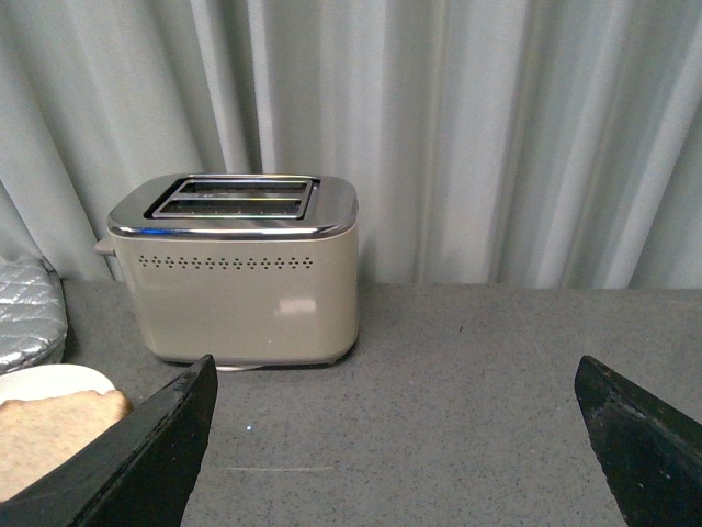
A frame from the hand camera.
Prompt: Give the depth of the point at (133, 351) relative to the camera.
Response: 53.4 centimetres.

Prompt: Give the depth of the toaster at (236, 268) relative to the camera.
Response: 42.2 centimetres.

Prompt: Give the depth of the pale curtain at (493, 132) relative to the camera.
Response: 54.3 centimetres.

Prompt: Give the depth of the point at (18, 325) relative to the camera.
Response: 51.0 centimetres.

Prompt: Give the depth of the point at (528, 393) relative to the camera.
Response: 46.8 centimetres.

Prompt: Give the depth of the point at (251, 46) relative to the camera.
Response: 52.7 centimetres.

